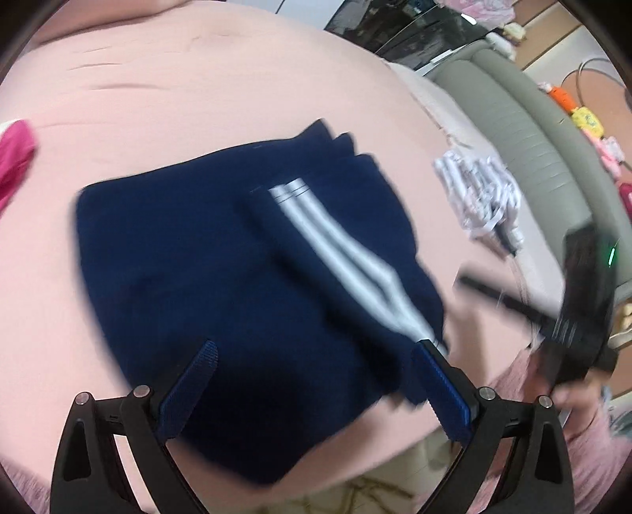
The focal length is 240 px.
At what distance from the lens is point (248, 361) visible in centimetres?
14.0

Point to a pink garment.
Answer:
(14, 157)

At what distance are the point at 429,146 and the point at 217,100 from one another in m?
0.47

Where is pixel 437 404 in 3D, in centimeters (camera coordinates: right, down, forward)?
(4.8, 5.3, 7.4)

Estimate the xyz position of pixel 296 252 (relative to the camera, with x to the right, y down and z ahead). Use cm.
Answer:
(-1.2, -1.1, 18.0)

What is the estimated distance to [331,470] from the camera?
13.4 centimetres

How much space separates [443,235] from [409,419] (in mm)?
259

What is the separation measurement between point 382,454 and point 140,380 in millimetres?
194

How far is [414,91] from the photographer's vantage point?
63.9 cm

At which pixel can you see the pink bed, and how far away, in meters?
[197,91], 0.212 meters

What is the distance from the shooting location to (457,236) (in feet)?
1.14

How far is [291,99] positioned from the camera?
0.28m

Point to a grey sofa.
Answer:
(553, 157)

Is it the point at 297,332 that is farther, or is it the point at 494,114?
the point at 494,114

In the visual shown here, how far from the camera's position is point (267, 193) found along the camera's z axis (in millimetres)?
191

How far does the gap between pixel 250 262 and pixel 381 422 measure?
16.9 cm

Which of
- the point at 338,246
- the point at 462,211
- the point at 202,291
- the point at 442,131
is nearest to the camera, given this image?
the point at 202,291

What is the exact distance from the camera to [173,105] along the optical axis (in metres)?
0.19

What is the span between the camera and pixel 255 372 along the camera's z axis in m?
0.14

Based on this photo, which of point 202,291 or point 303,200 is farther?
point 303,200
